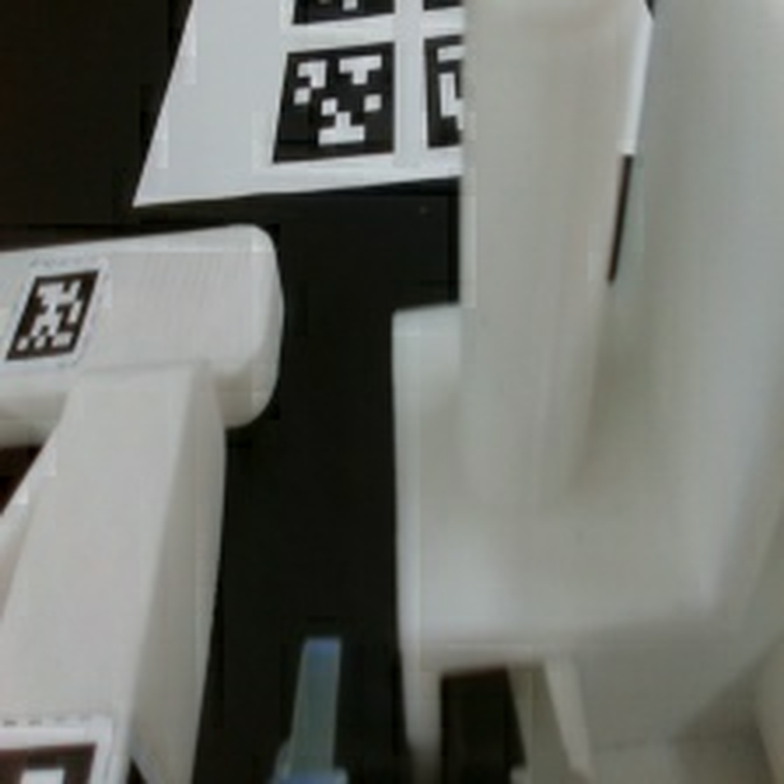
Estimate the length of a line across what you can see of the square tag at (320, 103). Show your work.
Physical span ≈ 4.7 cm
Edges: (281, 106), (393, 98)
Span in the image = √((393 − 281)² + (106 − 98)²) = 112 px
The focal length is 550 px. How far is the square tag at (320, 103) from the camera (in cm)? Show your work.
Depth = focal length × physical span ÷ span in the image = 550 × 4.7 ÷ 112 = 23.1 cm
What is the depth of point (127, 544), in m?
0.12
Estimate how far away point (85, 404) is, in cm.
13.3
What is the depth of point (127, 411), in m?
0.13
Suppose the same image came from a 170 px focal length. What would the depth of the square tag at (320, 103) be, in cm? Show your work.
Depth = focal length × physical span ÷ span in the image = 170 × 4.7 ÷ 112 = 7.1 cm
